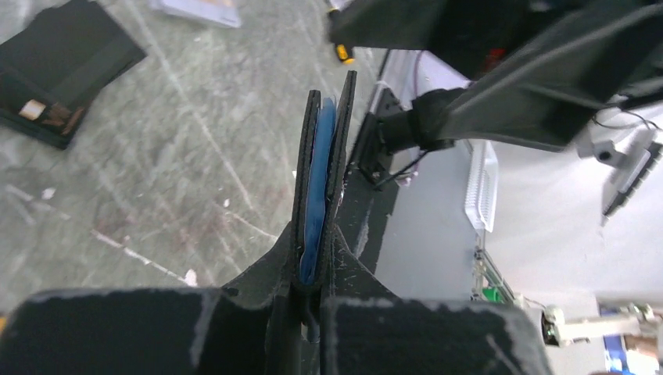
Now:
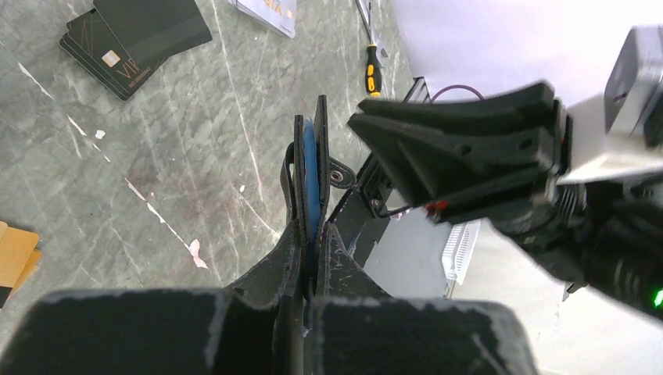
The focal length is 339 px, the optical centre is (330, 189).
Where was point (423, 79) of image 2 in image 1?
hidden
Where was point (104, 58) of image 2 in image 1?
[24, 111]
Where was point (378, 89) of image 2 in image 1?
[352, 55]
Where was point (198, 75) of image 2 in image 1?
[143, 98]
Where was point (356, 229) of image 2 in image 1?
[364, 207]
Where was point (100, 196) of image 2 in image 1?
[69, 257]
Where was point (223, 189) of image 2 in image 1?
[205, 209]
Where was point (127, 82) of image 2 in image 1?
[60, 130]
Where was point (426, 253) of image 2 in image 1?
[447, 210]
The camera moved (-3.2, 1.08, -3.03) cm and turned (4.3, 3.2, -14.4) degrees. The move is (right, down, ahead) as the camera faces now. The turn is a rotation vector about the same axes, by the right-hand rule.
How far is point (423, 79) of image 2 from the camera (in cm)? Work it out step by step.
Same point in image 1: hidden, so can't triangulate
Depth ≈ 78.3 cm
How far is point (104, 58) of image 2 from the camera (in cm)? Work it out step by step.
Same point in image 1: (24, 111)
Lens distortion: small
With the camera's turn undone = (24, 111) rotated by (-4.3, -3.2, 14.4) degrees = (23, 56)
Parallax in x = 23 - 104 = -81 px
Pixels from centre = 23 - 330 = -307 px
Depth = (focal length · move right - pixels from centre · move ahead) / parallax = (339 · (-3.2) - (-307) · (-3.03)) / (-81) = (-1084.8 - 930.21) / (-81) = -2015.01 / (-81) = 24.9 cm
